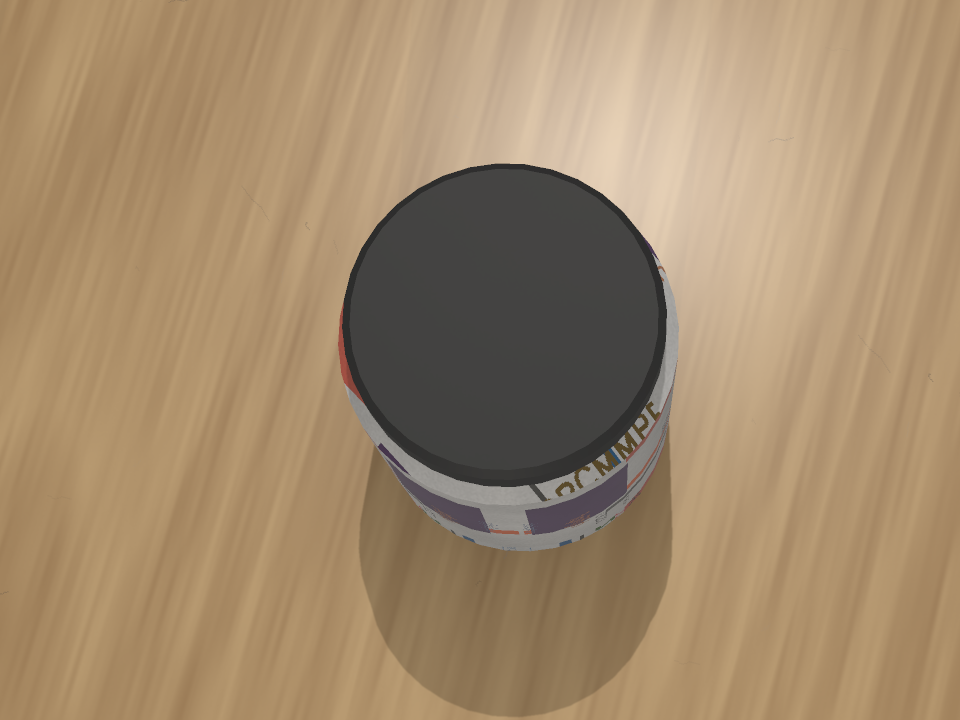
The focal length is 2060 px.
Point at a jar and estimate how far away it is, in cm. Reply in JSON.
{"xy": [512, 354], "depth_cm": 47.7}
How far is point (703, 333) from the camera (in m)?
0.595
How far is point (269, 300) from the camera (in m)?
0.605
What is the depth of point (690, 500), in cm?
58.5
